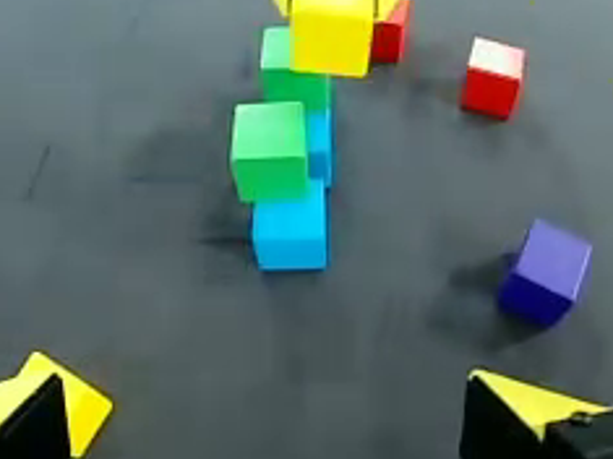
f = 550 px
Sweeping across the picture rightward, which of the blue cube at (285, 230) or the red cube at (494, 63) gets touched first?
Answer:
The blue cube
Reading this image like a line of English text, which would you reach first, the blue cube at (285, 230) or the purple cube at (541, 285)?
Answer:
The blue cube
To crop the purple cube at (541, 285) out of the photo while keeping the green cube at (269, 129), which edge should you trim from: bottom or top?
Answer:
Bottom
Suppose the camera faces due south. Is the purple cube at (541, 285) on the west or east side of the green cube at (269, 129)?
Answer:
West
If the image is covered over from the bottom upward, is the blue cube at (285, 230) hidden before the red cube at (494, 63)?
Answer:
Yes
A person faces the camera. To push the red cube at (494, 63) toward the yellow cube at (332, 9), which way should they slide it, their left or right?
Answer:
Right
